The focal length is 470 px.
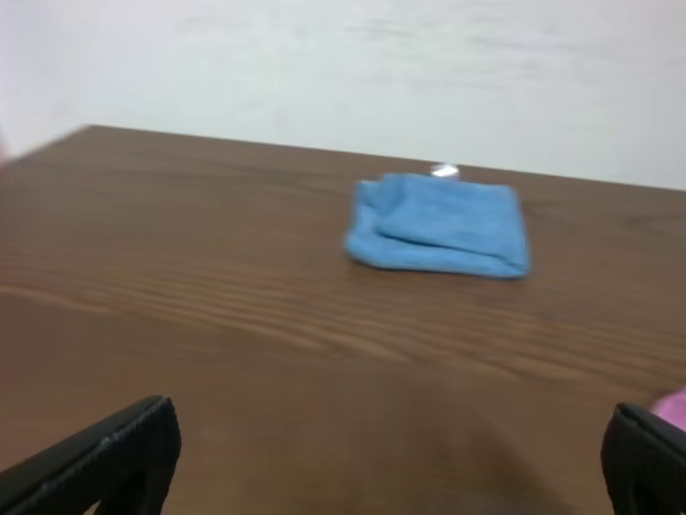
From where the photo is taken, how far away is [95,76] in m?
0.70

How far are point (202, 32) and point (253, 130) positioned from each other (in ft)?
0.46

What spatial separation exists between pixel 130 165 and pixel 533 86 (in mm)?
510

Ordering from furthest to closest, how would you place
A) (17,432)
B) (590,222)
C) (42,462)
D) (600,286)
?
1. (590,222)
2. (600,286)
3. (17,432)
4. (42,462)

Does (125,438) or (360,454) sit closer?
(125,438)

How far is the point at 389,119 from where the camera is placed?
61.9 centimetres

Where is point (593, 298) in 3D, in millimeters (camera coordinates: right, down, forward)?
(211, 34, 370)

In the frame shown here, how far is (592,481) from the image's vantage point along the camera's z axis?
24.0 cm

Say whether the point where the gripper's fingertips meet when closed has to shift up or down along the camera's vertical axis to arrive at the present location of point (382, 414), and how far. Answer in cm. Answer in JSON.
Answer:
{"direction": "down", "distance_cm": 6.2}

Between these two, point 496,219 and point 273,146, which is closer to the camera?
point 496,219

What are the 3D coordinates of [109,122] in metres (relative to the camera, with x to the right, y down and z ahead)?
(-0.352, -0.205, 0.738)

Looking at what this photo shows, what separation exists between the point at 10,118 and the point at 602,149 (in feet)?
2.92

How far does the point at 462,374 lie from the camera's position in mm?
307

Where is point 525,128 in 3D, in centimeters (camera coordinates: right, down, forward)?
(23.5, -16.6, 57.6)

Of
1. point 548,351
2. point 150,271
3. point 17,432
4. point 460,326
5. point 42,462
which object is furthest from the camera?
point 150,271

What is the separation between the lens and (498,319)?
35.1 centimetres

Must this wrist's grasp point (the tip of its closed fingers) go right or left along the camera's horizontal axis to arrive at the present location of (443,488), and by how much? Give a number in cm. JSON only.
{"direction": "right", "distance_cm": 4.5}

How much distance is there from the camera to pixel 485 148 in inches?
23.80

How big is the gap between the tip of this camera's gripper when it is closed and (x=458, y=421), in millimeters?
202

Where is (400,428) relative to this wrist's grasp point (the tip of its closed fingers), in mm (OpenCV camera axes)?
(27, 68, 179)

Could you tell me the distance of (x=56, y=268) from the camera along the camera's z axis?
0.42 meters

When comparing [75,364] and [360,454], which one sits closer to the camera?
[360,454]

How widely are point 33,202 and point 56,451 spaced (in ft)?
1.77

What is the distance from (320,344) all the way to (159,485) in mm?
243

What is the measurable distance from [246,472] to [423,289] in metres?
0.20

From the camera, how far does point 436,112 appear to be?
0.60 m

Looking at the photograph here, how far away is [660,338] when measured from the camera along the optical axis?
32.7 centimetres
